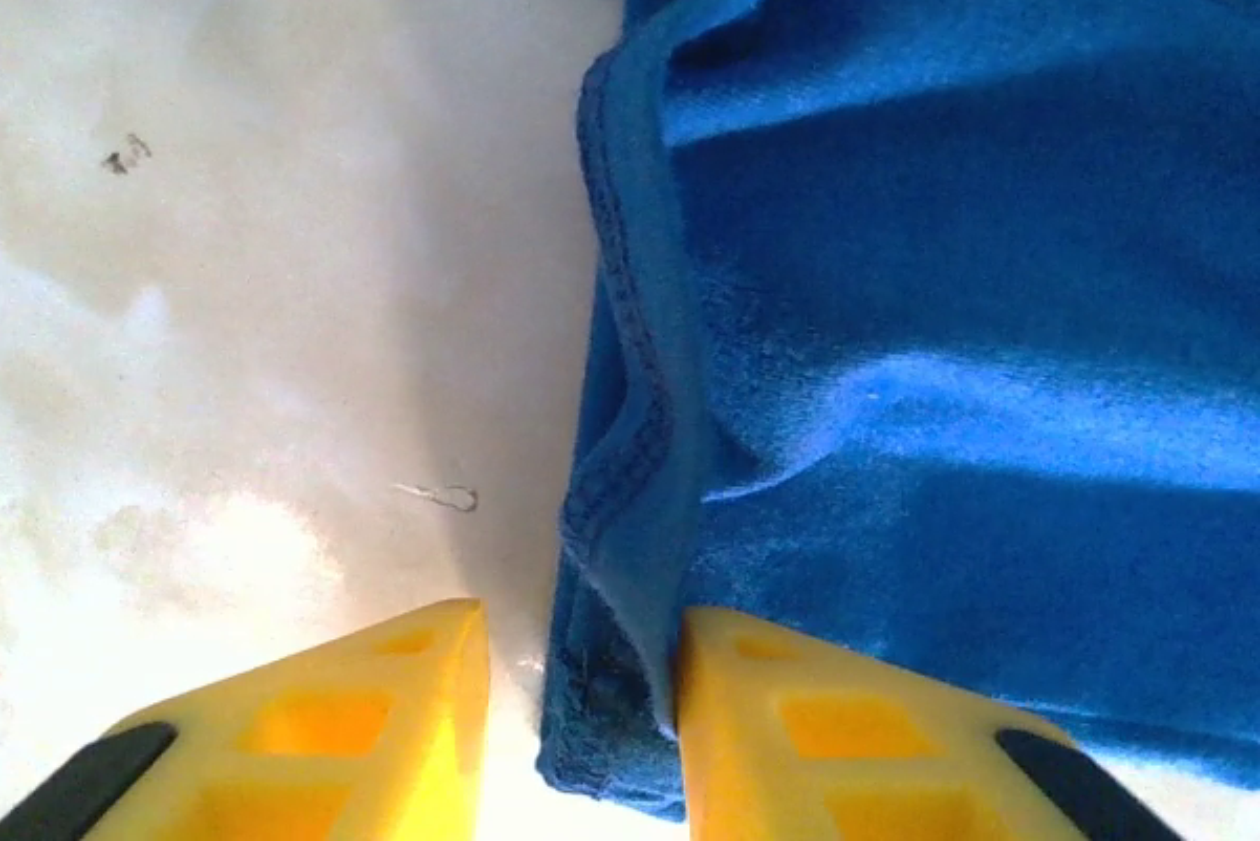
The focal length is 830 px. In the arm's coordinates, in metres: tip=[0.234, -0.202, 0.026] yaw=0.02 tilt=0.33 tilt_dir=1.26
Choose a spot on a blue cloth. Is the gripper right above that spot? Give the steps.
Blue cloth: pixel (921, 126)
Going straight down, the gripper lands at: (573, 608)
Gap right in the image ≈ 0.038 m
Gap up in the image ≈ 0.058 m
Image right, in the arm's axes = (cos(yaw), sin(yaw)) = (cos(0.02), sin(0.02)) = (1.000, 0.020)
Image up, in the arm's axes = (-sin(yaw), cos(yaw)) = (-0.020, 1.000)
Move = gap right × image right + gap up × image up = 0.038 × (1.000, 0.020) + 0.058 × (-0.020, 1.000) = (0.037, 0.059) m
Goal = tip + move = (0.234, -0.202) + (0.037, 0.059) = (0.271, -0.143) m
Length of the move = √(0.037² + 0.059²) = 0.070 m
Lined up (within 0.02 m)? 0.070 ≥ 0.02, so no
